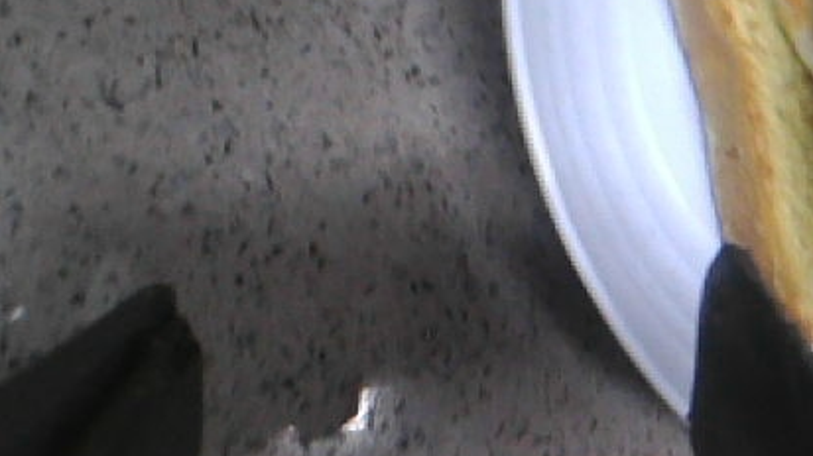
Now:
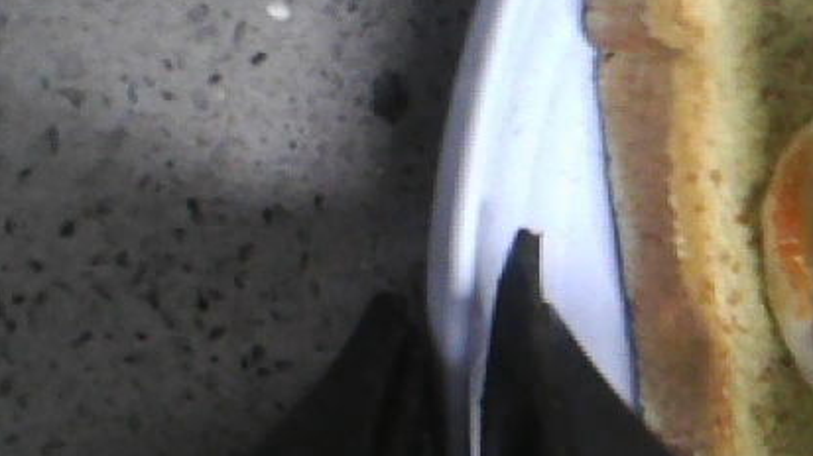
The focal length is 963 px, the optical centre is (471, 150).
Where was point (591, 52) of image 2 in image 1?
out of view
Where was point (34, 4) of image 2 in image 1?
out of view
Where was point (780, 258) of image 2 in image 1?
out of view
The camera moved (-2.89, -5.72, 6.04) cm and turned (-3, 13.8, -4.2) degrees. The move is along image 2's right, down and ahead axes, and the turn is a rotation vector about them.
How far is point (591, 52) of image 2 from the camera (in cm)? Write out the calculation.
Same point in image 1: out of view, so can't triangulate
Depth ≈ 15.0 cm
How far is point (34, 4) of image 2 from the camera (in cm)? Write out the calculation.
Same point in image 1: out of view, so can't triangulate
Depth ≈ 11.3 cm
